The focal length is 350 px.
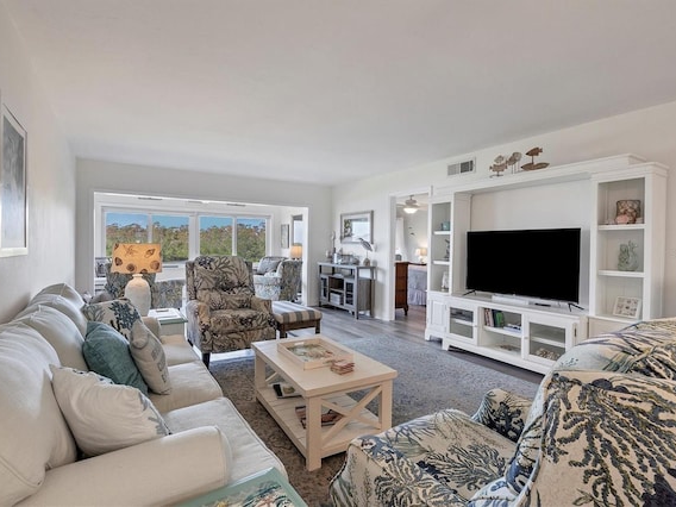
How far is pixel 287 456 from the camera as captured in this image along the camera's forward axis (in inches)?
78.0

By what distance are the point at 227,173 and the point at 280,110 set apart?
2926 millimetres

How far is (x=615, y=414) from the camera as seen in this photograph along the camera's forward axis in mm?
566

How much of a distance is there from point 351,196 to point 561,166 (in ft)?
12.0

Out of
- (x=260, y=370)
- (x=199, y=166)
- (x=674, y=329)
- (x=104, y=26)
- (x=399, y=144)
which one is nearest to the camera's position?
(x=674, y=329)

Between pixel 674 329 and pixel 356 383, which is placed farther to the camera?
pixel 356 383

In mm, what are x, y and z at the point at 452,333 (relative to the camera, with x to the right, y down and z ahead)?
(1336, 936, 4138)

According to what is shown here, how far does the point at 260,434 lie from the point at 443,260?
10.5ft

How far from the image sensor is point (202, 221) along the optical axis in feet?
29.2

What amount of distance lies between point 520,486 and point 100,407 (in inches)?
42.2

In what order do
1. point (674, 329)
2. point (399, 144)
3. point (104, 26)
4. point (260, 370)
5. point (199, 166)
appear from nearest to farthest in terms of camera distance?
point (674, 329) < point (104, 26) < point (260, 370) < point (399, 144) < point (199, 166)

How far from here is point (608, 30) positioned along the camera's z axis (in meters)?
1.90

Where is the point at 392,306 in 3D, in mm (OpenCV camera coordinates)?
(867, 851, 5692)

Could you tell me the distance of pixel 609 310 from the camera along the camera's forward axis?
314 centimetres

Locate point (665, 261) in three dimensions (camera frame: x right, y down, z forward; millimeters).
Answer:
(2631, 62, 2881)

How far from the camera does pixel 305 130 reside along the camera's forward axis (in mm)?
3545

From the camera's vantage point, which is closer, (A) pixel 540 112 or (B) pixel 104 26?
(B) pixel 104 26

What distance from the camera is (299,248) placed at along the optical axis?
7744 mm

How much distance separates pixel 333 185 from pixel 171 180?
2.83m

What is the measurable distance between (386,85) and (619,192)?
226 cm

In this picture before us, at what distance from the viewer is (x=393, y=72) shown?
2354 millimetres

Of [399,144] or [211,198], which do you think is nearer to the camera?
[399,144]

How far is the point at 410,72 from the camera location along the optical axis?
235 centimetres
